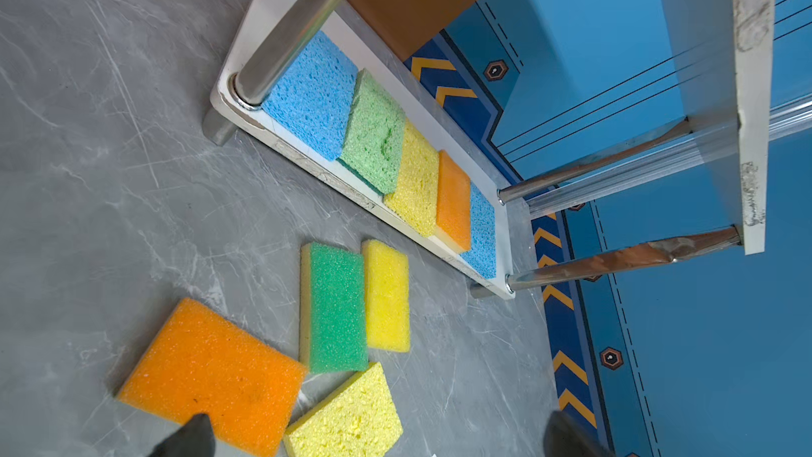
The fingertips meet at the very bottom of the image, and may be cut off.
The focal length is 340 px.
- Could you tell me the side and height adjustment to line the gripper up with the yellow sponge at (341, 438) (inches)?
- Adjust 1.3 inches to the left and 7.9 inches down.
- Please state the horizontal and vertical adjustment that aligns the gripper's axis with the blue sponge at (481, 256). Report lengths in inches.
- Aligning the claw with the blue sponge at (481, 256) in gripper coordinates takes 5.6 inches to the right and 5.5 inches down.
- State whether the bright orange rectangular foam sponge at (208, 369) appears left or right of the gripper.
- I'm going with left.
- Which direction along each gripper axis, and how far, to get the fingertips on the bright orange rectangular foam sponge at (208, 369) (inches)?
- The fingertips will meet the bright orange rectangular foam sponge at (208, 369) after a gripper-frame move of 4.7 inches to the left, 3.7 inches down and 4.5 inches forward.
